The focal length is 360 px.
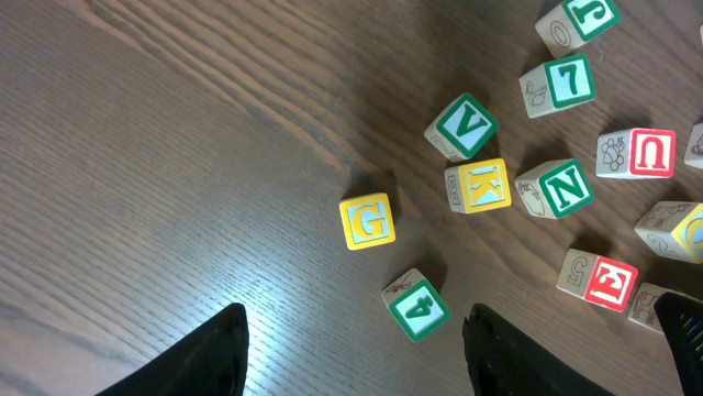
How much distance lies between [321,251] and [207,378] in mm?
172

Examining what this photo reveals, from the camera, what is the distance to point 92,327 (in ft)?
0.782

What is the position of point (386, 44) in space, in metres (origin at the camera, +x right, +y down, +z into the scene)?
(0.022, -0.106, 0.245)

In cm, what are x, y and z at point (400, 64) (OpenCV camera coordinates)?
(3.2, -9.3, 24.6)

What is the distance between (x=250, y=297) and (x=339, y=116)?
138mm

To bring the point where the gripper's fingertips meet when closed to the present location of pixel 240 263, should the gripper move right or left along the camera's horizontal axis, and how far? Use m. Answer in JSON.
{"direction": "left", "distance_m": 0.077}

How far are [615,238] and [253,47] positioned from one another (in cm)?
29.0

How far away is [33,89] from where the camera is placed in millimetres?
233

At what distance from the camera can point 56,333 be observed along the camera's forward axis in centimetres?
23.7

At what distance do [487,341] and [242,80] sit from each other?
0.223m

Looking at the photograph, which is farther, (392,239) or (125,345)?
(125,345)

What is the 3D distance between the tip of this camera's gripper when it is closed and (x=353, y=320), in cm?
16.1

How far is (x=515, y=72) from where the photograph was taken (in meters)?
0.250

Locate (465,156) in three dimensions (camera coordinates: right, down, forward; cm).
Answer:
(6.8, -2.6, 22.0)

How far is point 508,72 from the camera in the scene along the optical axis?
0.250 m

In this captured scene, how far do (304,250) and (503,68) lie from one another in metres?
0.188

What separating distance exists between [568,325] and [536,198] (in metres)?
0.101

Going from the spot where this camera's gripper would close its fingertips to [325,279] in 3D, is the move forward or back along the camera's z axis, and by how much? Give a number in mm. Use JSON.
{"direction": "forward", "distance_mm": 151}

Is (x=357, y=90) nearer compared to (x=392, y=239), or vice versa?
(x=392, y=239)

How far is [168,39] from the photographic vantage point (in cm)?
23.8

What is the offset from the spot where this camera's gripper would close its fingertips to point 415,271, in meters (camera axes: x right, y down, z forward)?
(0.043, 0.015, 0.146)

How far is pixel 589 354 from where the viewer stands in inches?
10.14

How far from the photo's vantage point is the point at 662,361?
0.261 metres

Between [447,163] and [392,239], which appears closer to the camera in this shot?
[392,239]

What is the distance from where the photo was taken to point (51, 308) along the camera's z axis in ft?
0.776
